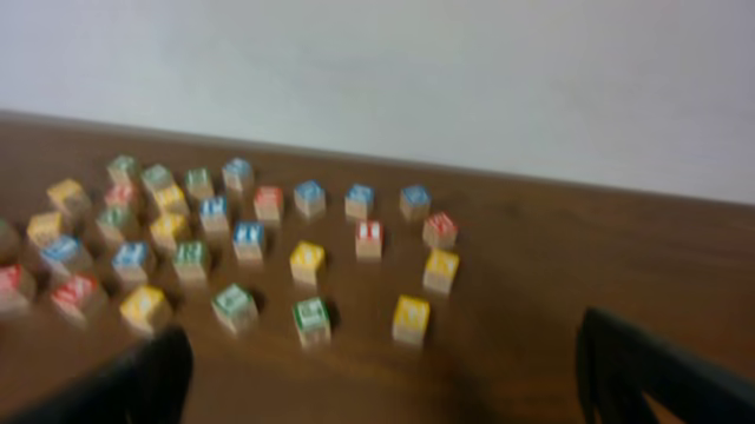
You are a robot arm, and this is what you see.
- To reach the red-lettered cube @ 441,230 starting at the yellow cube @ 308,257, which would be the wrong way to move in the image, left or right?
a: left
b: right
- a
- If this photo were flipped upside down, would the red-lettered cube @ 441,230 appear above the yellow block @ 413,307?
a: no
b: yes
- a
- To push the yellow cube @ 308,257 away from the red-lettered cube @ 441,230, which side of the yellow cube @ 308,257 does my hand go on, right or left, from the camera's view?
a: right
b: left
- a
